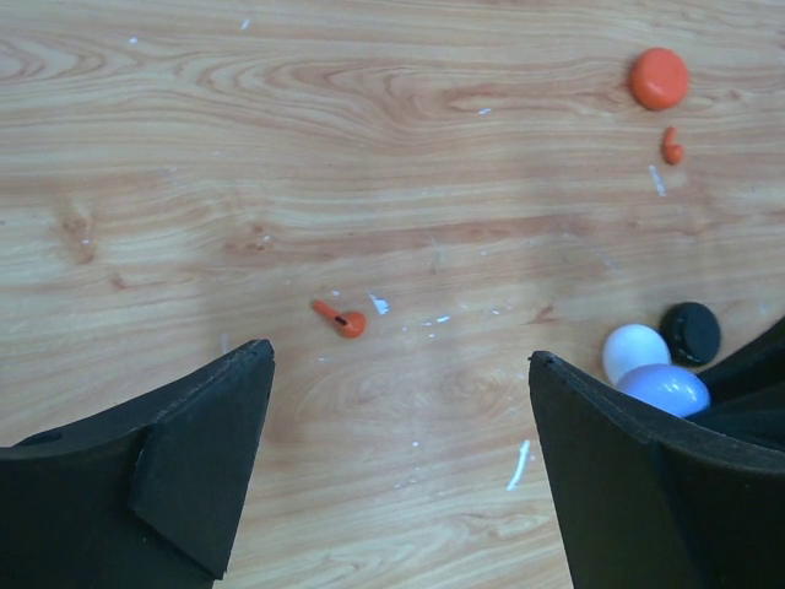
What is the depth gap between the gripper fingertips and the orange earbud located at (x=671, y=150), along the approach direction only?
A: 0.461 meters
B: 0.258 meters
B: 0.258 meters
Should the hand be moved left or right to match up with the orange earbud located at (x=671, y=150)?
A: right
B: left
A: right
